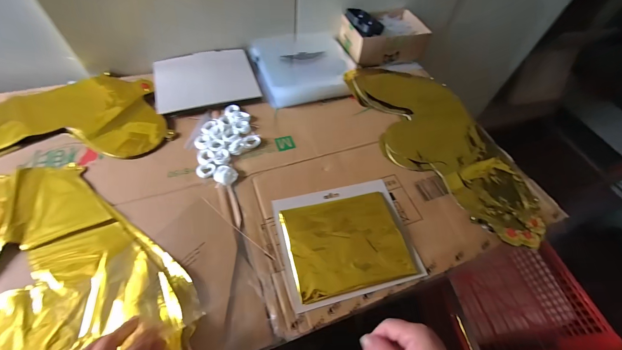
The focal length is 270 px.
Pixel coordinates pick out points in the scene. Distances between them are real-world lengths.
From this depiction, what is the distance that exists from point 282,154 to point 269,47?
1.041 feet

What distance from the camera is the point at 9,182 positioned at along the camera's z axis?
40.1 cm

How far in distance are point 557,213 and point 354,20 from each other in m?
0.552

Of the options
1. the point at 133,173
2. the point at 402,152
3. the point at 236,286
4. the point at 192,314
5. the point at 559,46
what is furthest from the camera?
the point at 559,46

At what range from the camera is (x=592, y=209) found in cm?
143.1

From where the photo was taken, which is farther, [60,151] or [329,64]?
[329,64]

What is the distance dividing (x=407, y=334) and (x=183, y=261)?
0.291m

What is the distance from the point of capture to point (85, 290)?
333 millimetres

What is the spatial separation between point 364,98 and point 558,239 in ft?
6.058

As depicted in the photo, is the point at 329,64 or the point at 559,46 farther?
the point at 559,46

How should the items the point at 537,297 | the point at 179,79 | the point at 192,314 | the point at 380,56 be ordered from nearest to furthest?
the point at 192,314, the point at 179,79, the point at 380,56, the point at 537,297

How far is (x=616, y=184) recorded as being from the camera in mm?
1716

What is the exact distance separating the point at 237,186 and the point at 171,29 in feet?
1.360

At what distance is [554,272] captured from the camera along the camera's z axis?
2.378ft

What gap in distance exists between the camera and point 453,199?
1.463 feet

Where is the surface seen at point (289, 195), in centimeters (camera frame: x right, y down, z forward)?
(-3.5, 3.3, 43.2)

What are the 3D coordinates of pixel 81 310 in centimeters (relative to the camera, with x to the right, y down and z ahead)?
(-27.2, 16.2, 31.6)

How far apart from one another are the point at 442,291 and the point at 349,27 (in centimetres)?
63.9

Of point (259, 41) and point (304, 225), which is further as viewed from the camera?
point (259, 41)

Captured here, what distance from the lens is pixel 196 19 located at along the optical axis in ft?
2.002

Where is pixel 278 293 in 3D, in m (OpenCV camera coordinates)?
(-0.043, 0.157, 0.353)

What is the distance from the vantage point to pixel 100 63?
0.558 meters

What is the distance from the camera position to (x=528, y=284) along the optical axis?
782 millimetres
